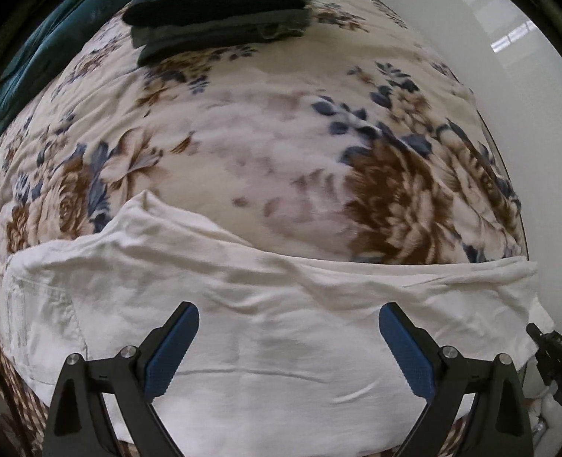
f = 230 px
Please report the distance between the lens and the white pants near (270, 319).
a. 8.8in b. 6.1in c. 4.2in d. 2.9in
b
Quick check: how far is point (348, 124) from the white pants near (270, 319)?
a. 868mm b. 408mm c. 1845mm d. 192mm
d
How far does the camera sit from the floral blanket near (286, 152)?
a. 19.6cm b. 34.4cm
a
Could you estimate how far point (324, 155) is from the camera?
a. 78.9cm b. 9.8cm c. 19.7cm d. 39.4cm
c
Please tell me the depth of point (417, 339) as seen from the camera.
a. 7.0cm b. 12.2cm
a
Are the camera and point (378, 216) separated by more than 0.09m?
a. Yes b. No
a
